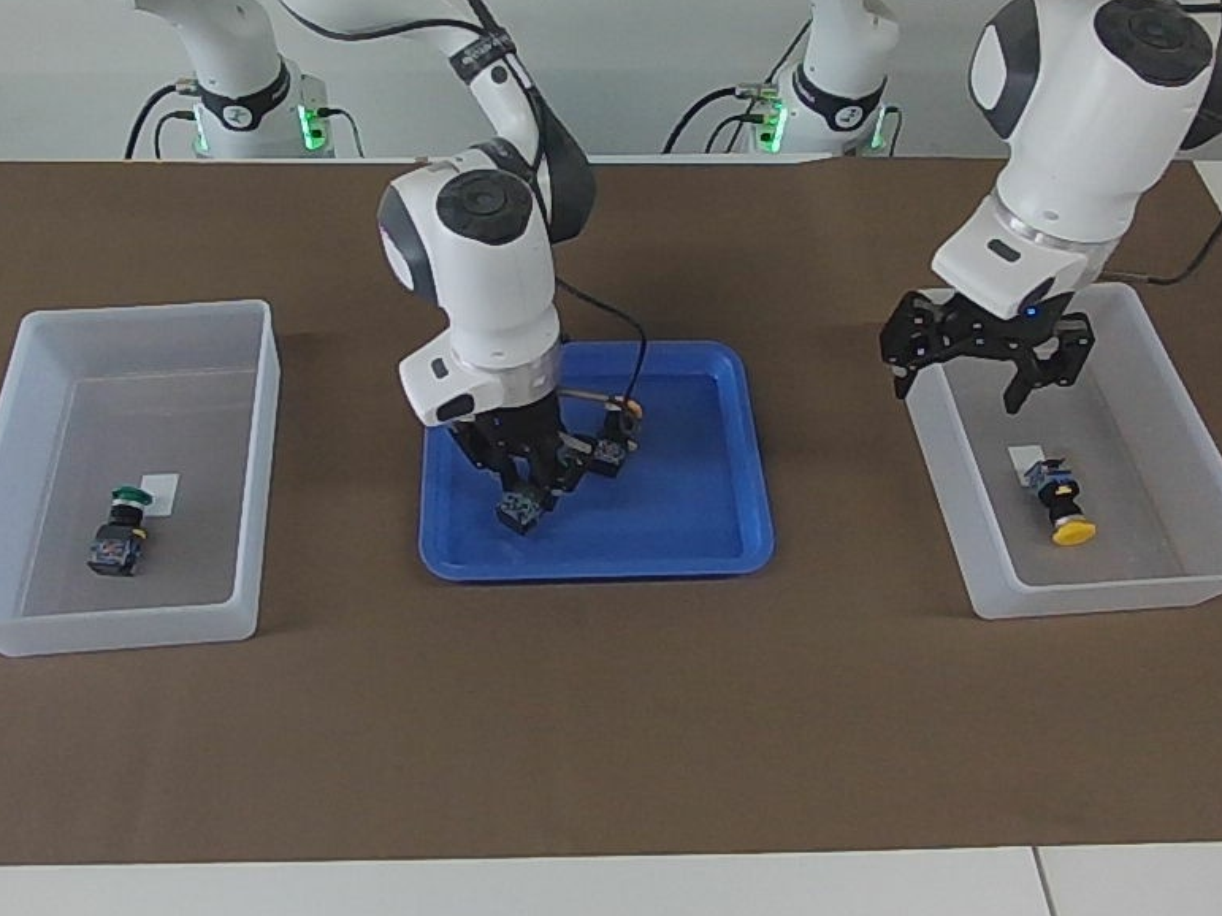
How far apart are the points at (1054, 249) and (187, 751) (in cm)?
77.6
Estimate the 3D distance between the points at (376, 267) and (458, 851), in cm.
62.7
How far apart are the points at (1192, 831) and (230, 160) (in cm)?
129.8
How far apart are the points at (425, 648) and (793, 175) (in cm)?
74.6
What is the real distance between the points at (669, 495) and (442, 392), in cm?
31.4
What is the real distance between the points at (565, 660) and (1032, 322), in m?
0.48
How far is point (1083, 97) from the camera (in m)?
0.58
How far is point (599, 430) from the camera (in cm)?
99.9
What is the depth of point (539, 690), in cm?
85.7
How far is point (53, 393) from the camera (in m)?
1.01
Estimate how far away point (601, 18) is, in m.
1.82
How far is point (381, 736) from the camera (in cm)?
82.9
